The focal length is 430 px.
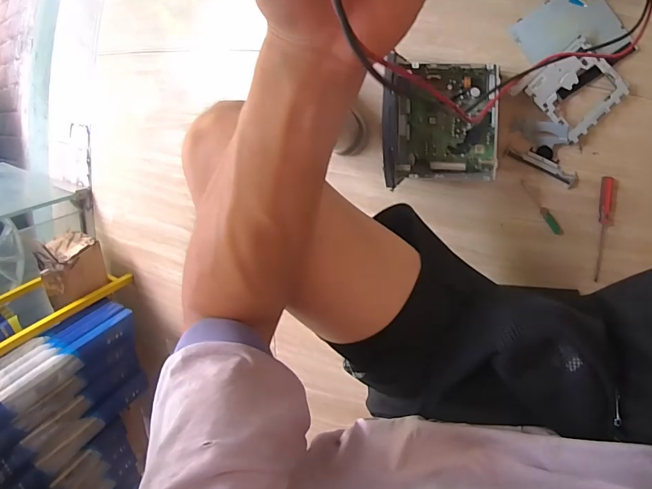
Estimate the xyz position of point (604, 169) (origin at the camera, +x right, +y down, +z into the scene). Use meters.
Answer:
(0.455, -0.120, 0.588)

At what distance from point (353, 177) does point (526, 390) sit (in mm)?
498

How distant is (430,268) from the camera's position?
0.51m

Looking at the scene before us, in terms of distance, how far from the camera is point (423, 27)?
659 mm

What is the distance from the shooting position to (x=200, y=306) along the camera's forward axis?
0.29m

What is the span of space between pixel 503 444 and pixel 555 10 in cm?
63.2

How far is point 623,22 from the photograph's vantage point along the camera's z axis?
0.49 metres

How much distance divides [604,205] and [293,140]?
60.7 cm

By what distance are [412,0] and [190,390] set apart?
9.93 inches

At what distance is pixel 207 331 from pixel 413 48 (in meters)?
0.60

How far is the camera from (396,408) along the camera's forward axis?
0.46 metres

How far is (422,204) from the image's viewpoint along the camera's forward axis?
2.447 feet

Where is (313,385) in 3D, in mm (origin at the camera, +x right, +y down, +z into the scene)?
(-43, 324, 958)

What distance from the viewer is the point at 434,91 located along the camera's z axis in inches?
25.17

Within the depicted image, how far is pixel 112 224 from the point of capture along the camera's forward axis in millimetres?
1142

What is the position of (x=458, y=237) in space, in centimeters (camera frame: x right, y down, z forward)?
(23.6, -1.1, 73.6)

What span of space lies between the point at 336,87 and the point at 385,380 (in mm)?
340

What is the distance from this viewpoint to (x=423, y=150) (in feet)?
2.23
